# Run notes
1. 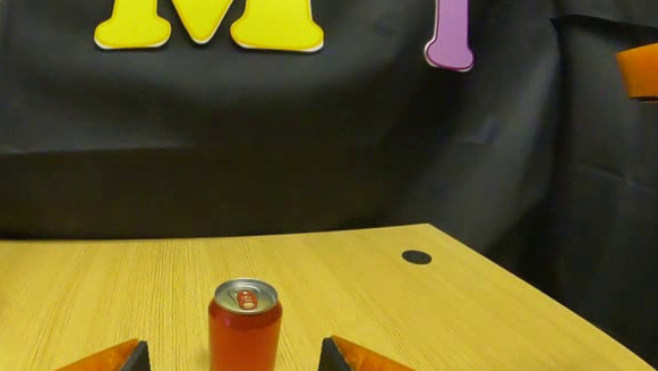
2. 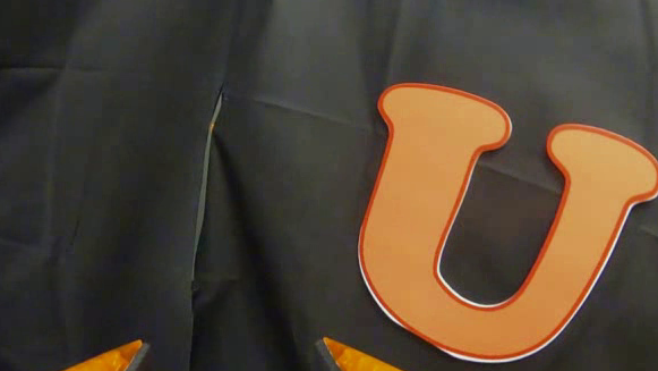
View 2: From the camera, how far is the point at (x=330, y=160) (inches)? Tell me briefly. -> Looks like 18.1 inches.
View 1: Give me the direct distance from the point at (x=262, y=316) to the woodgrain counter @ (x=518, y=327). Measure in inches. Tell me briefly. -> Looks like 14.3 inches.
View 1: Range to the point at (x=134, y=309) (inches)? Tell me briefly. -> 13.8 inches.
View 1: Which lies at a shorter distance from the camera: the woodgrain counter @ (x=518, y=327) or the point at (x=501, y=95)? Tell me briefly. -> Should be the woodgrain counter @ (x=518, y=327).
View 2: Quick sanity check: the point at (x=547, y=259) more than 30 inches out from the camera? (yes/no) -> No
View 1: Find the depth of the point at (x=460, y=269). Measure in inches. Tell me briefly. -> About 21.8 inches from the camera.
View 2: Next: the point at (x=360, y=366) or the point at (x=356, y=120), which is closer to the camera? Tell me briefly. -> The point at (x=360, y=366) is in front.
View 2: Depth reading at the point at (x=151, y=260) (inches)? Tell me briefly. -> 23.1 inches, roughly.
